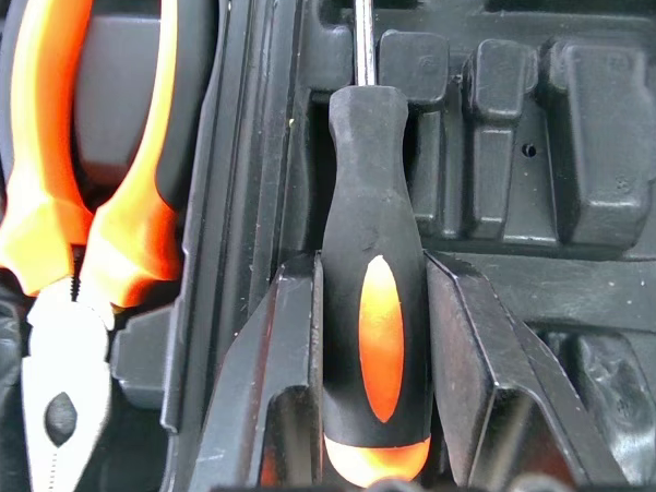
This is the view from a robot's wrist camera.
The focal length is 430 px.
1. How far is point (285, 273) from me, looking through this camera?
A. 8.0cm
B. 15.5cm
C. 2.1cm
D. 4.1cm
A.
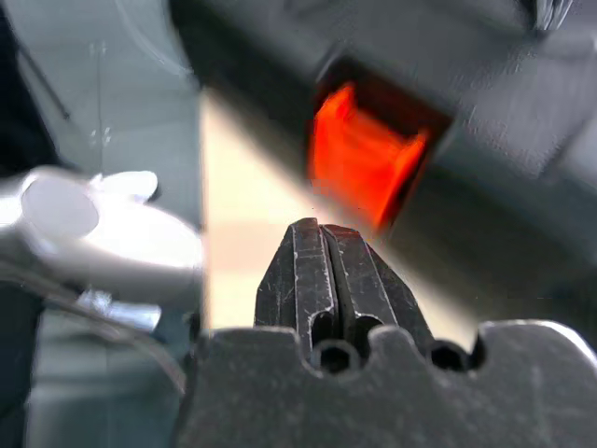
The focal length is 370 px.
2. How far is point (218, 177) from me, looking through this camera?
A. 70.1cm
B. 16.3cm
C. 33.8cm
B.
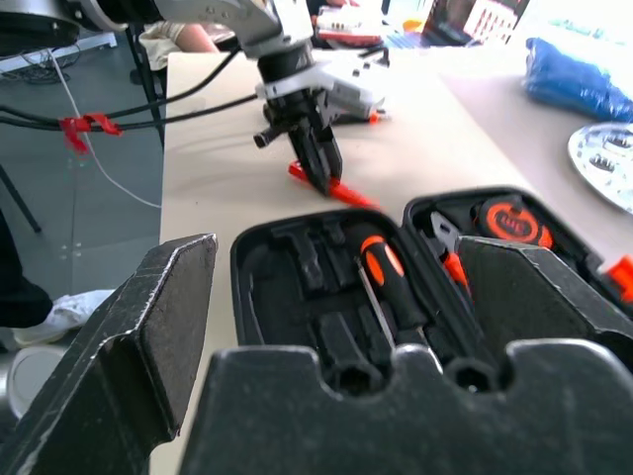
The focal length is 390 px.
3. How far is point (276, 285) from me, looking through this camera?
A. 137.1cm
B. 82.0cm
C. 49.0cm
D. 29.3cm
D.
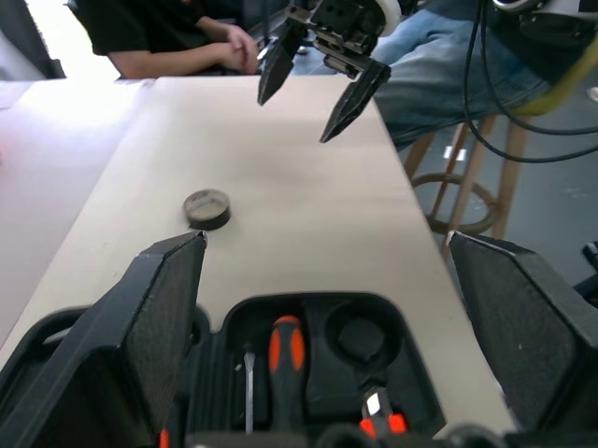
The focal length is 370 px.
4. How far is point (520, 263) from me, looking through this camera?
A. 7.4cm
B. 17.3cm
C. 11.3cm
A.
